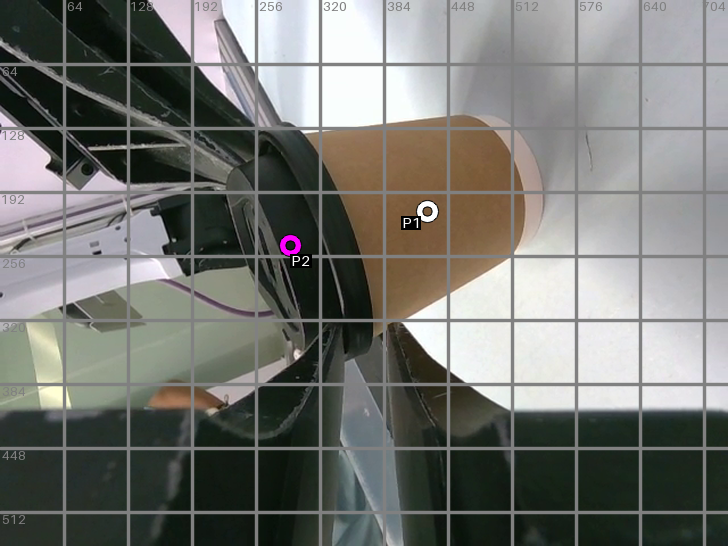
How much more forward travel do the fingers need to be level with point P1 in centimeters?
1.8 cm

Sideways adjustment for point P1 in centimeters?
1.9 cm right

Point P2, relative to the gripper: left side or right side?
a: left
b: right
a

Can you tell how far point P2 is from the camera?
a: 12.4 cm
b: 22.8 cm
a

